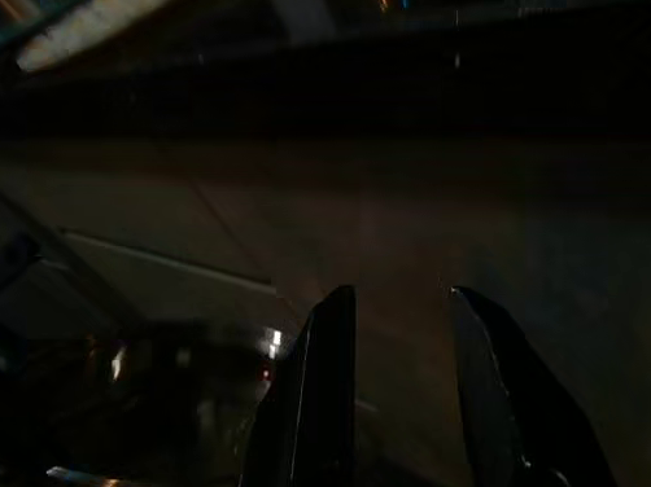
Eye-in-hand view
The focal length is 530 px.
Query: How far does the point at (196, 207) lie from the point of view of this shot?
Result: 45.2 centimetres
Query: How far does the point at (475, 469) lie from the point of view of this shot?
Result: 7.8 centimetres
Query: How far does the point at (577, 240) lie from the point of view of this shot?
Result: 22.3 centimetres
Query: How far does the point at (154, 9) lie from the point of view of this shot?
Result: 40.2 centimetres
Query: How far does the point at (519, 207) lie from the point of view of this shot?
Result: 22.7 centimetres
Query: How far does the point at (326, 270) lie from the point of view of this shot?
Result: 40.3 centimetres
